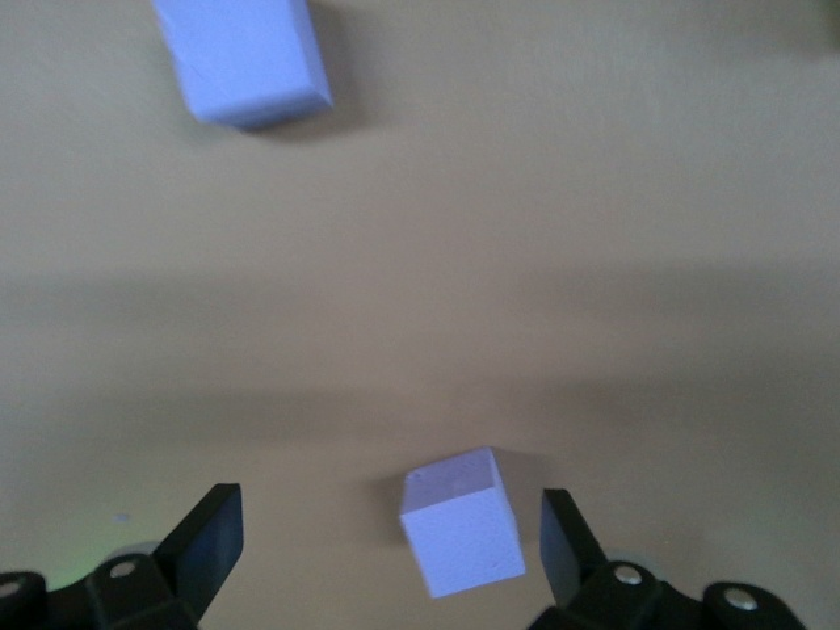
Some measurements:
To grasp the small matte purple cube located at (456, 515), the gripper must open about 6 cm.
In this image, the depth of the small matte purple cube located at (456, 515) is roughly 29 cm.
